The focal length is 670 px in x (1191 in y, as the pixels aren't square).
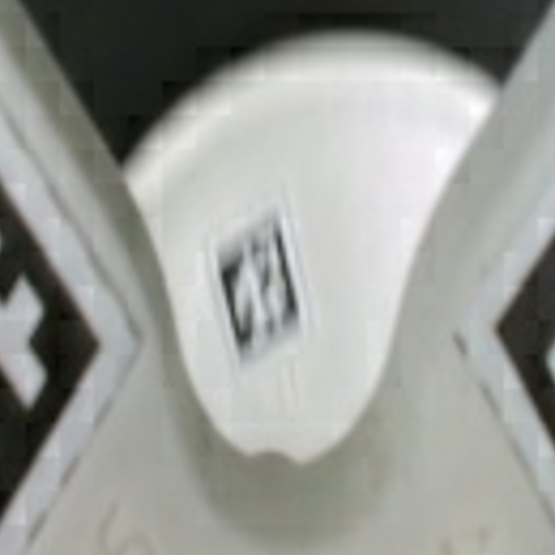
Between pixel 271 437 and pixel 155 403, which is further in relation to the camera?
pixel 271 437

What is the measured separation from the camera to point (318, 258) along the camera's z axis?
0.20 meters

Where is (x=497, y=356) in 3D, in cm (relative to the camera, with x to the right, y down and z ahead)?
(2.0, 0.4, 6.3)

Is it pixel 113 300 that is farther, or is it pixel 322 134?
pixel 322 134

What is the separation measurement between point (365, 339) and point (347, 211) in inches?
0.93

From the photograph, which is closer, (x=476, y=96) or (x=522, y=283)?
(x=522, y=283)

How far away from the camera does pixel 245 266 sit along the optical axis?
0.667 feet

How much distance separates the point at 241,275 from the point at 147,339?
5.63 inches

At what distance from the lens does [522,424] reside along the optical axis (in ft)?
0.21

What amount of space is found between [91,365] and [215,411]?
150 mm

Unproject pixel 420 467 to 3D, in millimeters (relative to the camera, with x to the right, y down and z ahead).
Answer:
(14, 10, 65)

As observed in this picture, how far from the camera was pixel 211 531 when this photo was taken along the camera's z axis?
0.07m

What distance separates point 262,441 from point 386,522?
147 mm

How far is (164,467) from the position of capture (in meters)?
0.06

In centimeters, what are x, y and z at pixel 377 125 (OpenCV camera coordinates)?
(2.9, -2.5, 20.2)

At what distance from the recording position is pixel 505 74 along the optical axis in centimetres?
20.9

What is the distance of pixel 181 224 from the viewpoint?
20.0 centimetres

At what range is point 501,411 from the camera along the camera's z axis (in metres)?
0.06

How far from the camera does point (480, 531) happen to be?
0.219 ft
